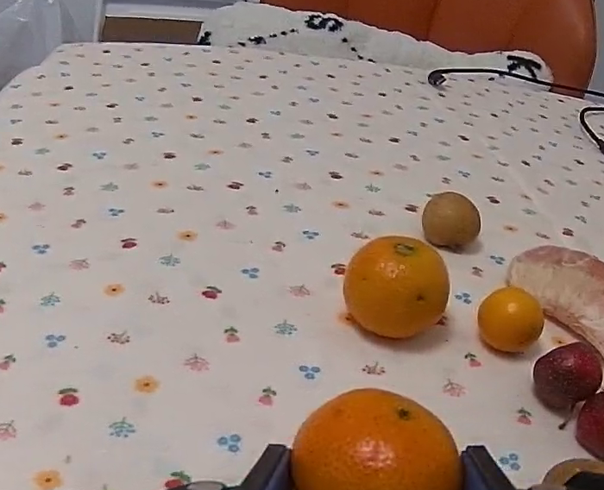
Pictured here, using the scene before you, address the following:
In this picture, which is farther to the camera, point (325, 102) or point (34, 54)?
point (34, 54)

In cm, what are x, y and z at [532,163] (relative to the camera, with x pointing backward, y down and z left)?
(-40.7, -5.6, -15.2)

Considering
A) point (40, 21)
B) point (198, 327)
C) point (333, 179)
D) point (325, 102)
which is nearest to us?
point (198, 327)

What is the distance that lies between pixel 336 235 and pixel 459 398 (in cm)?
10.5

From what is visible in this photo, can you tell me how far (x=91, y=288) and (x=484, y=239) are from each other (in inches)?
7.38

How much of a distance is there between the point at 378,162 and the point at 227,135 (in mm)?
89

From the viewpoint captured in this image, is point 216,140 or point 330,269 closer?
point 330,269

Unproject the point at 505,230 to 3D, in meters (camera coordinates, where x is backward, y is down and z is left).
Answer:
(-0.320, -0.008, -0.104)

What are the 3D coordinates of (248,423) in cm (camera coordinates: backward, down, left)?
(-19.3, 5.5, 1.7)

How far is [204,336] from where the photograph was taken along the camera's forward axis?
22.4cm

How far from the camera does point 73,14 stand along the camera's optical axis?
5.233 feet

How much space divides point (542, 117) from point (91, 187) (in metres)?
0.367

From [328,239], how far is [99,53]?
29.6 centimetres

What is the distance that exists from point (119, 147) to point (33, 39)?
126.3 centimetres

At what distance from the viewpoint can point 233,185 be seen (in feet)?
1.045

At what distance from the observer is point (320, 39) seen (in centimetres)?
81.0

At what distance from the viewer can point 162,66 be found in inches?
18.14

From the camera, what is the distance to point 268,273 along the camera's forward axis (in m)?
0.261

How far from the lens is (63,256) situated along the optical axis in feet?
0.826

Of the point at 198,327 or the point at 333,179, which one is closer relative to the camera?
the point at 198,327

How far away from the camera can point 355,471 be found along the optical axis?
12.8 cm

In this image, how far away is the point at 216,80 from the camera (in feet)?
1.466

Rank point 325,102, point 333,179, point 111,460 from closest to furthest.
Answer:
point 111,460
point 333,179
point 325,102
